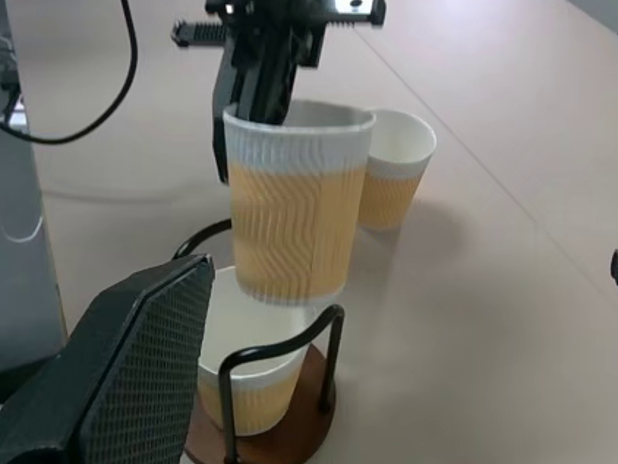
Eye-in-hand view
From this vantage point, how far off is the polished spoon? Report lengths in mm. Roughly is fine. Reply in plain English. I don't see a polished spoon.
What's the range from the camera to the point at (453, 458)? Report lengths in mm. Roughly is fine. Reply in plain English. Looks like 370 millimetres.
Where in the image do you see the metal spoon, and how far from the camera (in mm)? I can't tell, because I don't see any metal spoon.
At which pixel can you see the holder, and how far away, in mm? (248, 365), 289 millimetres
